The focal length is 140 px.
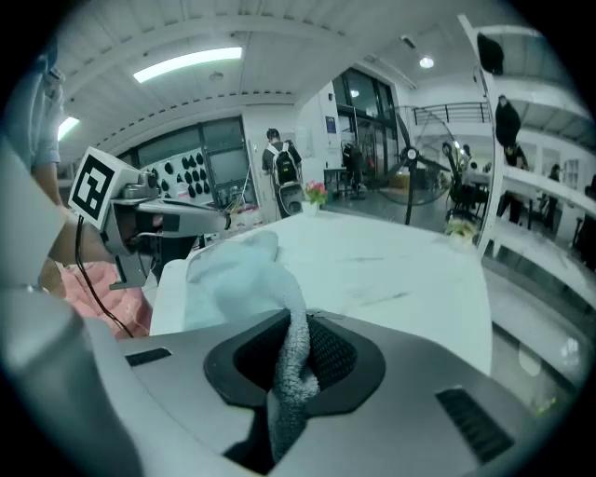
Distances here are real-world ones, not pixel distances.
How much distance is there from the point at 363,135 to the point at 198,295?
548.4cm

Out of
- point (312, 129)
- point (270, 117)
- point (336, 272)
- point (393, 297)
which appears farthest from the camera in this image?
point (312, 129)

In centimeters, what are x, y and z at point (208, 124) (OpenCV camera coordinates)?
(-196.7, -254.1, 220.1)

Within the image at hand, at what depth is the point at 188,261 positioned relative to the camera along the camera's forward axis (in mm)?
376

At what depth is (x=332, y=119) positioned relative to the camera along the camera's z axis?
2.907 m

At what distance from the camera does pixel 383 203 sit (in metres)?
2.625

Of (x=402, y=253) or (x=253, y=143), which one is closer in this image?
(x=402, y=253)

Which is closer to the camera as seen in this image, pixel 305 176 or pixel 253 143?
pixel 253 143

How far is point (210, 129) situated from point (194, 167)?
2.958ft

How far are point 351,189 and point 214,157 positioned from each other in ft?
11.829

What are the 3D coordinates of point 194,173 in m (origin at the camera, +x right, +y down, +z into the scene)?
(-2.249, -1.457, 2.439)

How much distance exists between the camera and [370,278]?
239 millimetres

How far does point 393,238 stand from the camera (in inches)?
13.92

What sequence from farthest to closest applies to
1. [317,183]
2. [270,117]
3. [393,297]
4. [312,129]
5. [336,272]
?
[312,129]
[270,117]
[317,183]
[336,272]
[393,297]

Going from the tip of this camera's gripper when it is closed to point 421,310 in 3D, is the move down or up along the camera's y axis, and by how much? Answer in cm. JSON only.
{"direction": "down", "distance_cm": 4.9}

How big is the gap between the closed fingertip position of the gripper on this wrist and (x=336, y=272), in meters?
0.182

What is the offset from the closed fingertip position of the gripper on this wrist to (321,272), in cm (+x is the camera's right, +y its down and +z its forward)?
(5.3, 0.9, 17.0)

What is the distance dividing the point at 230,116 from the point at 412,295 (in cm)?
387.5

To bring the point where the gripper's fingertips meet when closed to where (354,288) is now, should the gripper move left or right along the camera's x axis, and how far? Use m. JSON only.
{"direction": "right", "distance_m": 0.102}

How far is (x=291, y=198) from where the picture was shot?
2035 millimetres

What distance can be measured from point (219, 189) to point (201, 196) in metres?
0.422

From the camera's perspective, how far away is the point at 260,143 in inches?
87.14

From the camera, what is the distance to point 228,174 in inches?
108.46

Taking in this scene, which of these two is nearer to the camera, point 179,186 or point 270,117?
point 179,186

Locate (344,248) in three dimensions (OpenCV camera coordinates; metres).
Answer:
(0.115, 0.017, 0.349)

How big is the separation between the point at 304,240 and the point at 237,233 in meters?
2.602

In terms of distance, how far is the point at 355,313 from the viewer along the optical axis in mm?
181
